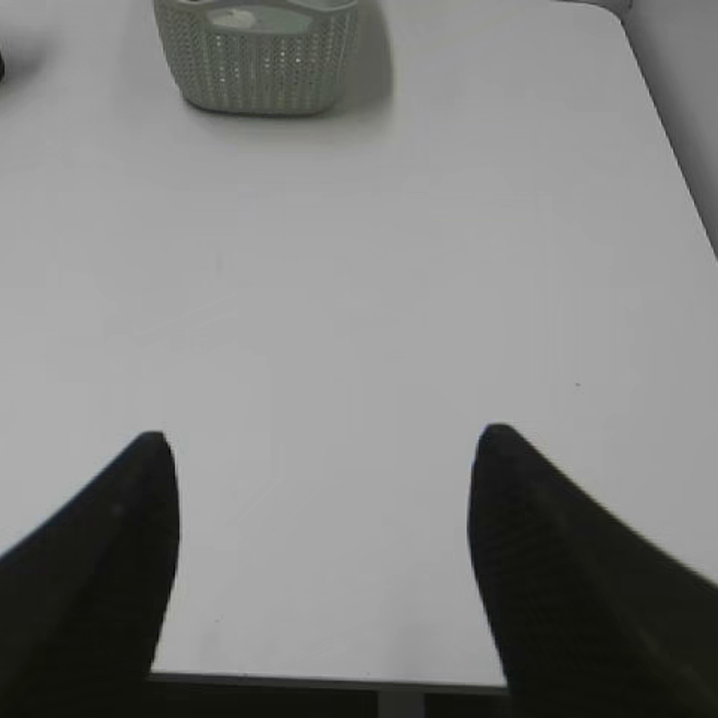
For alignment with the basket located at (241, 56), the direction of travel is left.
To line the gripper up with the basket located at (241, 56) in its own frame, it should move 0.050 metres to the left and 0.037 metres up.
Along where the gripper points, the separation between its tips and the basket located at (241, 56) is 0.419 metres.
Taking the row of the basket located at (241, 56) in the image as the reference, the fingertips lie below it.
